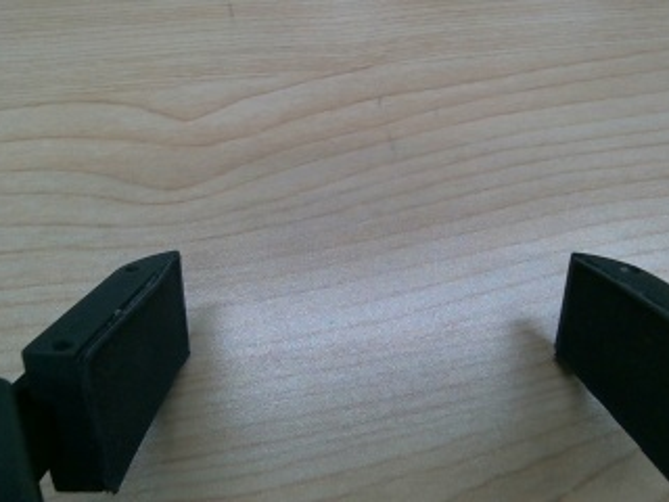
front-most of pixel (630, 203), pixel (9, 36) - Pixel (630, 203).
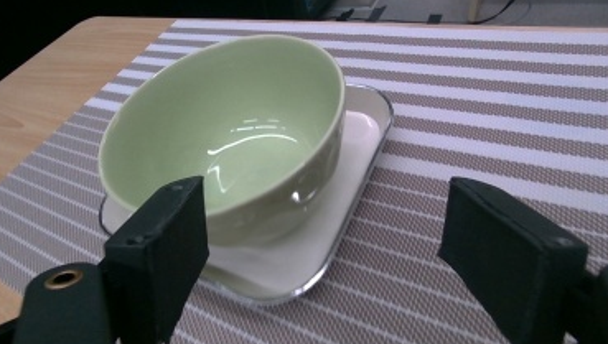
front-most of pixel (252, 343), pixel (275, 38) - Pixel (252, 343).
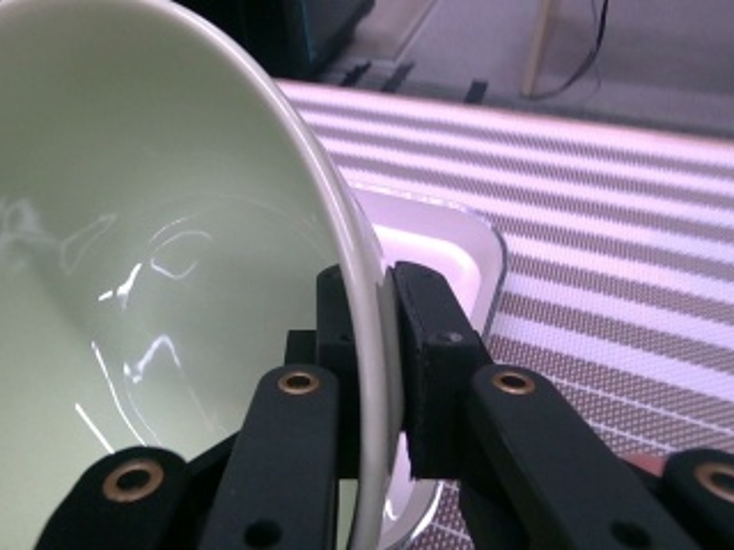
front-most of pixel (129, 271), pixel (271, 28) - Pixel (129, 271).
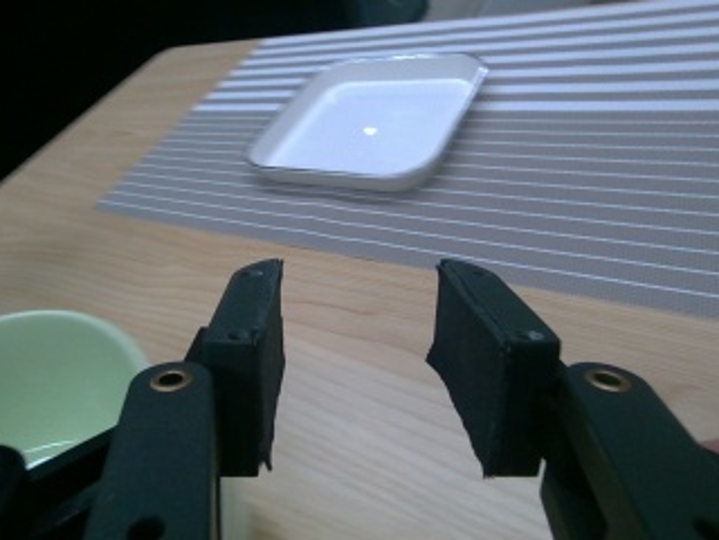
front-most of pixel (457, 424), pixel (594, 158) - Pixel (457, 424).
